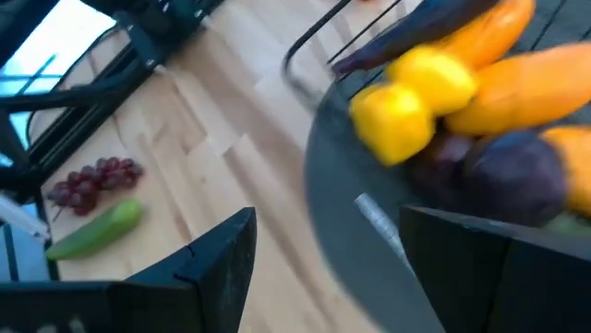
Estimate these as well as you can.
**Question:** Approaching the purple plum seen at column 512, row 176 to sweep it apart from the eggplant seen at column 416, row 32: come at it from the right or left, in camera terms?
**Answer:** left

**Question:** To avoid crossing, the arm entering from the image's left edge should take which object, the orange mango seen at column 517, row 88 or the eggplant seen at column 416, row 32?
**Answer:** the eggplant

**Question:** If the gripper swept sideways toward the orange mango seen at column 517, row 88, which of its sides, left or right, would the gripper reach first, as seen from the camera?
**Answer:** left

